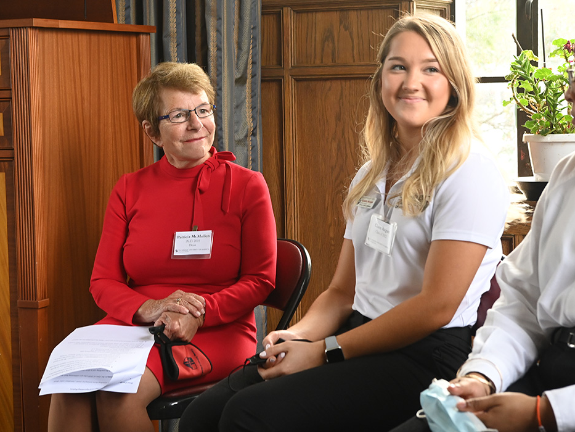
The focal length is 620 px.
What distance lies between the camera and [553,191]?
1.32 m

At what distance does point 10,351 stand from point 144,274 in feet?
1.97

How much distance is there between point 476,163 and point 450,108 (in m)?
0.20

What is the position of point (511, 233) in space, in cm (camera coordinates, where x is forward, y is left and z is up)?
(203, -72, -6)

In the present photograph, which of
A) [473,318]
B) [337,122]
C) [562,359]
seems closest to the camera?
[562,359]

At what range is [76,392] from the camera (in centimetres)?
162

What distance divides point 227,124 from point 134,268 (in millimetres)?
1058

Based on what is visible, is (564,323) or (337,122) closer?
(564,323)

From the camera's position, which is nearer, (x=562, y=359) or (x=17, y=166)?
(x=562, y=359)

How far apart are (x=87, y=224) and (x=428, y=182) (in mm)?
1381

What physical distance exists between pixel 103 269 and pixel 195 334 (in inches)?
16.2

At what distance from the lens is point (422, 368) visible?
143cm

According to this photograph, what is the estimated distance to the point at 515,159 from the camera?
10.8 feet

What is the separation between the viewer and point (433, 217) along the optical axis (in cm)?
149

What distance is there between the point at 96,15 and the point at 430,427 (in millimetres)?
1927

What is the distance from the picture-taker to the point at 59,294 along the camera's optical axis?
221 centimetres

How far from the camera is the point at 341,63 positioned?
3023 mm

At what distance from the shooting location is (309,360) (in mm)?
1479

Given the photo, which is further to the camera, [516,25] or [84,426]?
[516,25]

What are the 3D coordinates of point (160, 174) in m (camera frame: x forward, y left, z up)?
(2.12, 0.43, 0.14)

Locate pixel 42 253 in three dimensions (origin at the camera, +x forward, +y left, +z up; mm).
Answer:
(2129, 848, -131)

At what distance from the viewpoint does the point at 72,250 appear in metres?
2.27

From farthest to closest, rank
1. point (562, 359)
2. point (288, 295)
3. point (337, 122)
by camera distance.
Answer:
point (337, 122), point (288, 295), point (562, 359)
